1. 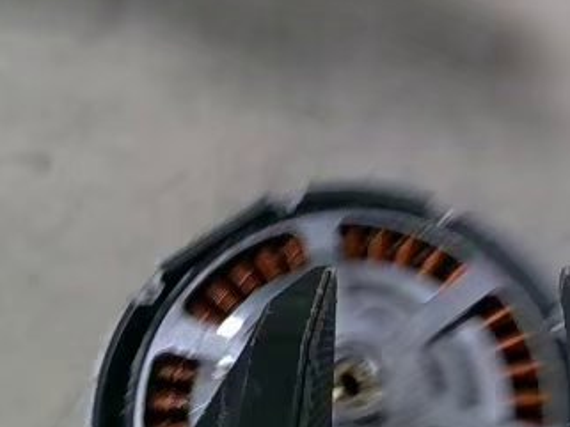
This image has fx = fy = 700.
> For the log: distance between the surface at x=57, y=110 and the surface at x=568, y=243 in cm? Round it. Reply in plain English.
About 15 cm apart.
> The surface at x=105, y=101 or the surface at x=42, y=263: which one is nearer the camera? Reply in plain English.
The surface at x=42, y=263 sits closer.
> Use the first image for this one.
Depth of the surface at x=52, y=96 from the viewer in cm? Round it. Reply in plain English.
21 cm or so.
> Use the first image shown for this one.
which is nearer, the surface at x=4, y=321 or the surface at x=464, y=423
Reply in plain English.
The surface at x=464, y=423, by the look of it.
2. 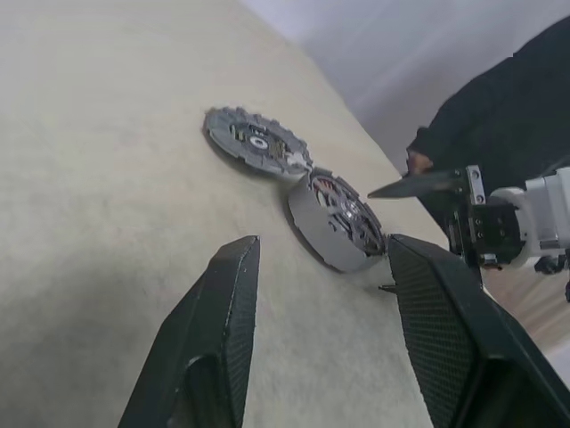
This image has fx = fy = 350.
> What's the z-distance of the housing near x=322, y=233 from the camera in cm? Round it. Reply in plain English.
Its depth is about 25 cm.
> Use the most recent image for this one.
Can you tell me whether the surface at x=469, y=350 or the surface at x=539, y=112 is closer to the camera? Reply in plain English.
The surface at x=469, y=350 is closer to the camera.
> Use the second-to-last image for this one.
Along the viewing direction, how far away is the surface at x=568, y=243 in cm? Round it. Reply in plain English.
Somewhere near 17 cm.
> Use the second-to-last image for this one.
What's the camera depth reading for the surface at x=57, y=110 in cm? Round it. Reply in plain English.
It's about 21 cm away.
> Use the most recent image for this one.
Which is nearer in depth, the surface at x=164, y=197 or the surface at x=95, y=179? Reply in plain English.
Closer: the surface at x=95, y=179
